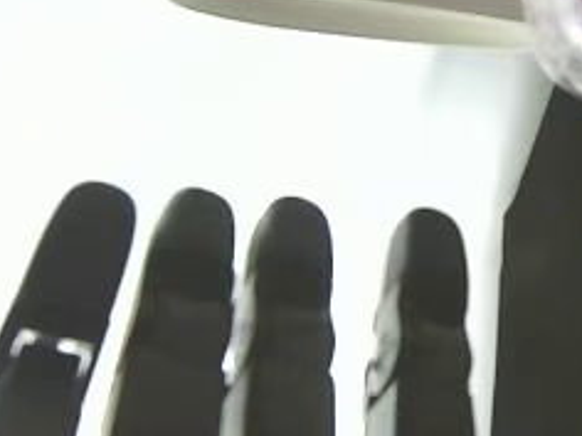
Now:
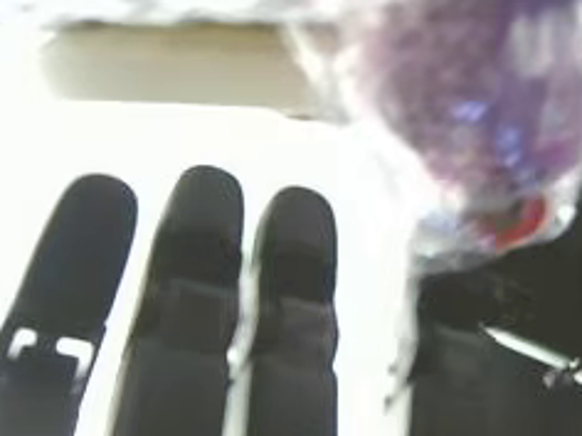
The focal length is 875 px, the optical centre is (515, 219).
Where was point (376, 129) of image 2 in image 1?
out of view
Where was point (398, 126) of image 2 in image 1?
out of view
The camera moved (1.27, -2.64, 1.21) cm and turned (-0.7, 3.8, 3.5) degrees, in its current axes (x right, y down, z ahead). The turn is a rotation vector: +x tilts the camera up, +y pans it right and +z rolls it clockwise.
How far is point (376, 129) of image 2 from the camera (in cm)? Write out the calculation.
Match in image 1: out of view, so can't triangulate
Depth by eye ~ 11.3 cm
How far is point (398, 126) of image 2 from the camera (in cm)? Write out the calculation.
Match in image 1: out of view, so can't triangulate
Depth by eye ~ 11.2 cm
